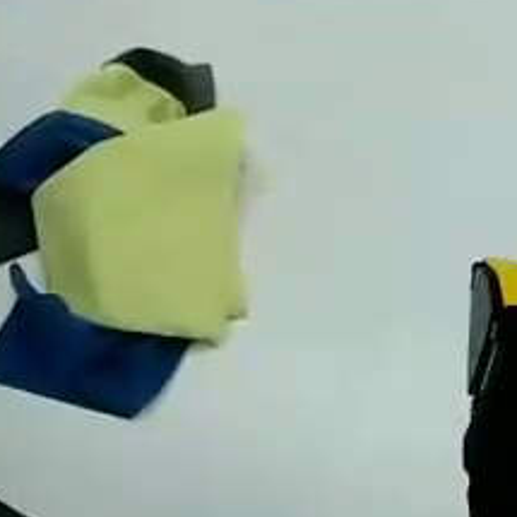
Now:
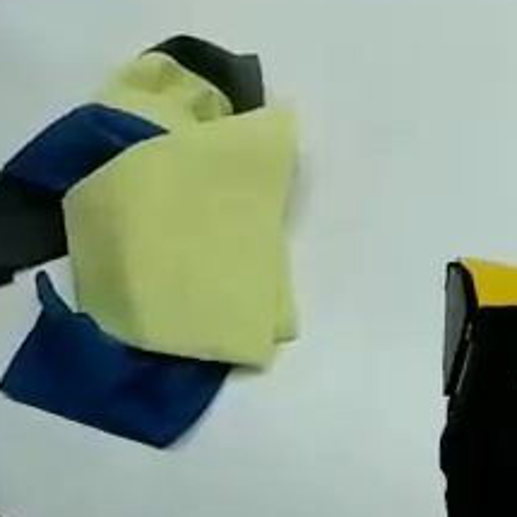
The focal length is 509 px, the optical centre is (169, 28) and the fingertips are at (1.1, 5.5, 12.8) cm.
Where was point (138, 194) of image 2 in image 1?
[100, 190]
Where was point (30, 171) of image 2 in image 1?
[1, 174]
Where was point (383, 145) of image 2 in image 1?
[330, 143]
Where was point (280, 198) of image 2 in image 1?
[228, 192]
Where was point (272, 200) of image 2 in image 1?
[221, 194]
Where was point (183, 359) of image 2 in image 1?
[146, 335]
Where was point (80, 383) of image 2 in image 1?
[53, 363]
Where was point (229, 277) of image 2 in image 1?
[185, 262]
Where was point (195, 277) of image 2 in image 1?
[154, 264]
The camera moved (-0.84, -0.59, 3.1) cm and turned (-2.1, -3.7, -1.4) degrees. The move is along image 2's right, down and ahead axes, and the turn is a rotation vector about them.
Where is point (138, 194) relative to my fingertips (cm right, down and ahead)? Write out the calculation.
Match in image 1: (100, 190)
Lens distortion: small
With the camera's turn undone = (100, 190) rotated by (2.1, 3.7, 1.4) degrees = (130, 167)
Parallax in y = 167 - 194 = -27 px
Pixels from centre = 167 - 28 = 139 px
Depth = (focal length · move down - pixels from centre · move ahead) / parallax = (509 · (-0.59) - 139 · 3.1) / (-27) = (-300.31 - 430.9) / (-27) = -731.21 / (-27) = 27.1 cm
Right of the camera ≈ -1.7 cm
Down from the camera ≈ 9.2 cm
From the fingertips = (right, down, depth) - fingertips = (-1.7, 9.2, 27.1) - (1.1, 5.5, 12.8) = (-2.8, 3.7, 14.3) cm
Would closing now pinch that exact spot? no
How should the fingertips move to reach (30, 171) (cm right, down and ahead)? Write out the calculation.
Match in image 1: (1, 174)
Lens distortion: too large to triangulate
Depth by eye ≈ 33.9 cm
Right of the camera ≈ -9.8 cm
Down from the camera ≈ 10.1 cm
From the fingertips = (right, down, depth) - fingertips = (-9.8, 10.1, 33.9) - (1.1, 5.5, 12.8) = (-10.9, 4.6, 21.1) cm
Would closing now pinch that exact spot? no
